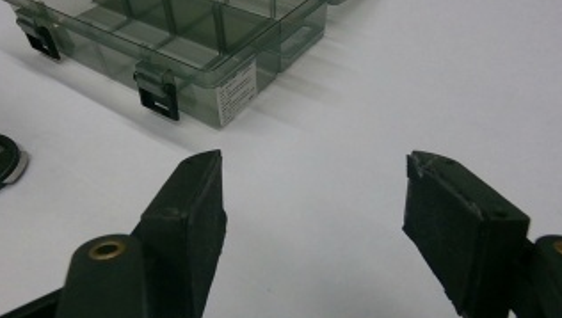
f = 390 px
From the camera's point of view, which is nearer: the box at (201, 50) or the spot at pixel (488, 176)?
Between the box at (201, 50) and the spot at pixel (488, 176), the one more in the foreground is the spot at pixel (488, 176).
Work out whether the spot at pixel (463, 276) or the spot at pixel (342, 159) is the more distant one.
Of the two, the spot at pixel (463, 276) and the spot at pixel (342, 159), the farther is the spot at pixel (342, 159).
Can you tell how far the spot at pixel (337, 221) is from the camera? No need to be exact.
The distance between the camera and the spot at pixel (337, 221) comes out to 18 centimeters.
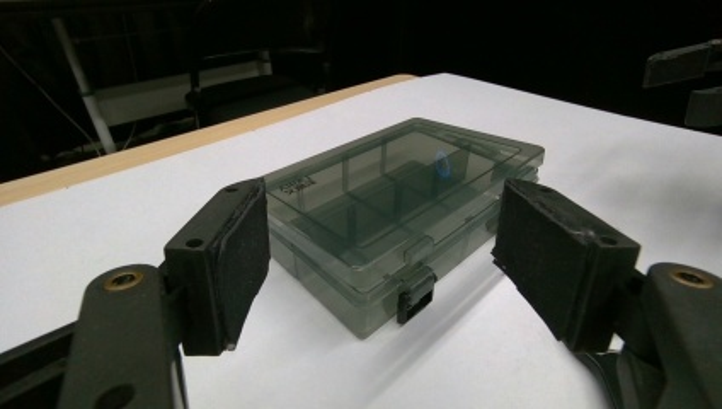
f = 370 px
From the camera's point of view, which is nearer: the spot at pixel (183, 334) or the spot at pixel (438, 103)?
Between the spot at pixel (183, 334) and the spot at pixel (438, 103), the one more in the foreground is the spot at pixel (183, 334).
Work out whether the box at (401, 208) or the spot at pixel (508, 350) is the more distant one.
Of the two, the box at (401, 208) and the spot at pixel (508, 350), the farther is the box at (401, 208).
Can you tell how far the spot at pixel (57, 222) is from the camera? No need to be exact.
The distance between the camera and the spot at pixel (57, 222) comes out to 30 centimeters.
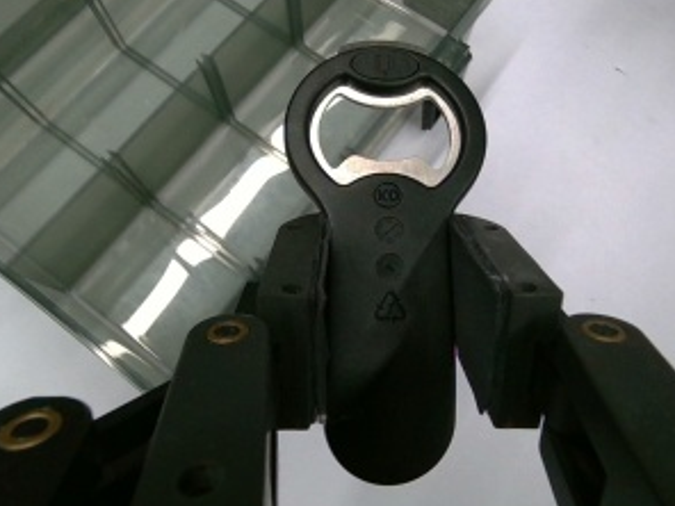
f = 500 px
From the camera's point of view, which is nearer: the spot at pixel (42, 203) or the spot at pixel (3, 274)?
Between the spot at pixel (42, 203) and the spot at pixel (3, 274), the one more in the foreground is the spot at pixel (3, 274).
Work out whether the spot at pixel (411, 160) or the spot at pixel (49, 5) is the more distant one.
Of the two, the spot at pixel (411, 160) and the spot at pixel (49, 5), the farther is the spot at pixel (49, 5).
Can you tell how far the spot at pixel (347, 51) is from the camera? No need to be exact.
The distance between the camera and the spot at pixel (347, 51) comes out to 10 centimeters.
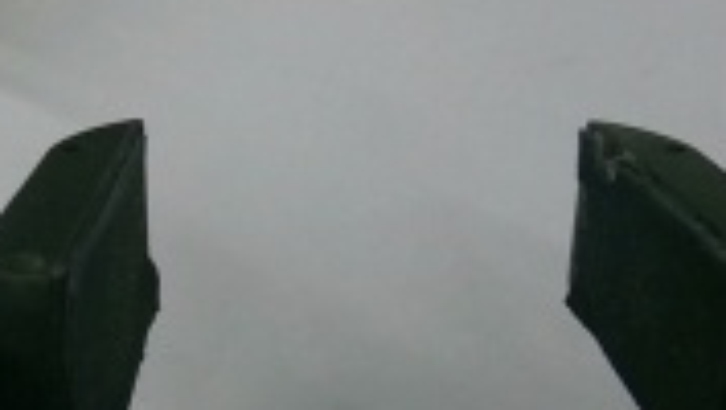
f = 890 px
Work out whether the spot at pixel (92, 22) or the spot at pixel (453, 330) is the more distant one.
Of the two, the spot at pixel (92, 22) and the spot at pixel (453, 330), the farther is the spot at pixel (92, 22).
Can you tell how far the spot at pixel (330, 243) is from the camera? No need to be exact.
The distance between the camera and the spot at pixel (330, 243) comes out to 15 centimeters.
